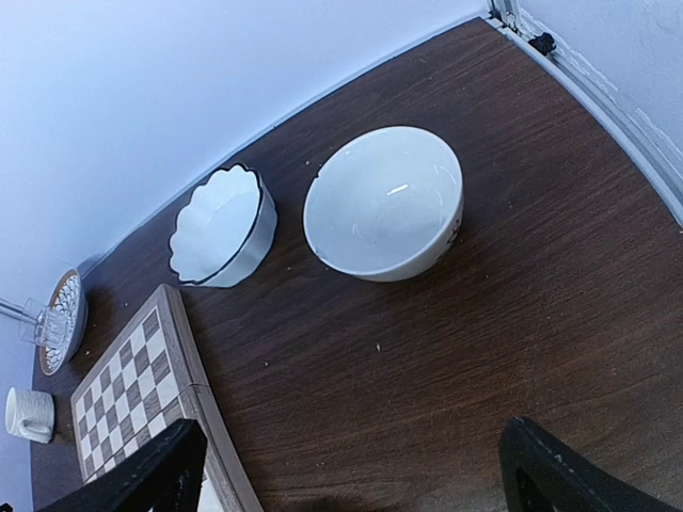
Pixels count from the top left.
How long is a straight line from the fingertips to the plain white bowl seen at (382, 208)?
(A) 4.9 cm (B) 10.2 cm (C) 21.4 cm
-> C
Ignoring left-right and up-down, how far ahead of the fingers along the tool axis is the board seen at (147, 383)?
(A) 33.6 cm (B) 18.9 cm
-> B
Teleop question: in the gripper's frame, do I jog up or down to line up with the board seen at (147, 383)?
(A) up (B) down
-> B
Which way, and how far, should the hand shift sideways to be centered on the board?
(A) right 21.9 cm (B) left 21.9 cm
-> B
